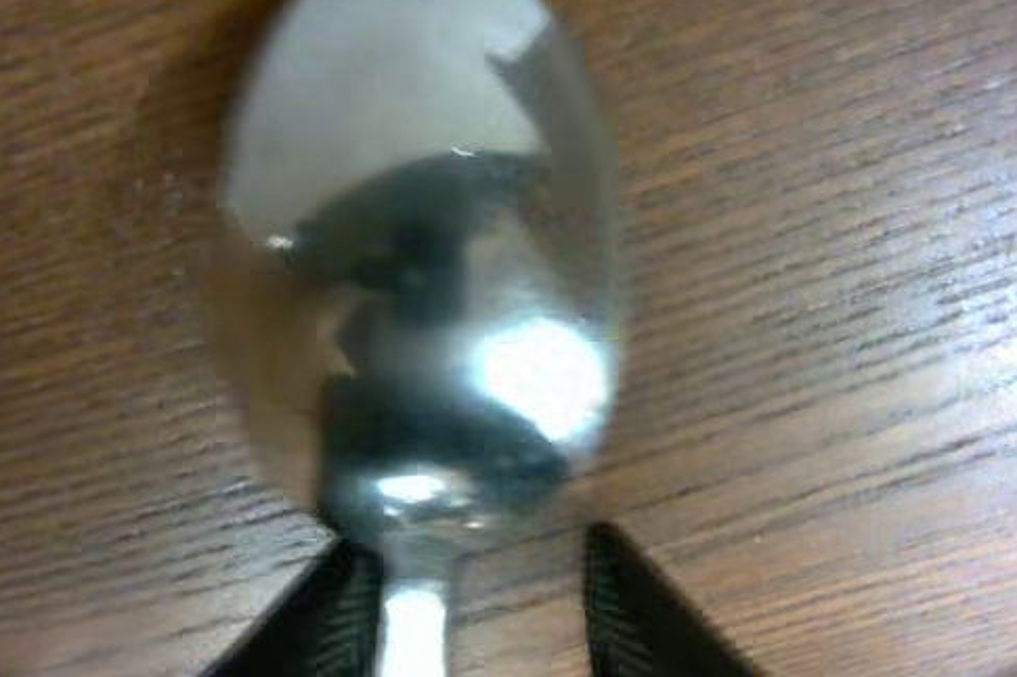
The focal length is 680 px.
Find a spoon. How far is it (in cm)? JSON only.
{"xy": [422, 181], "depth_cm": 7.1}
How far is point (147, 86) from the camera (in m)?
0.075
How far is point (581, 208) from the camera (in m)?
0.077
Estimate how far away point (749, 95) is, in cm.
7.8
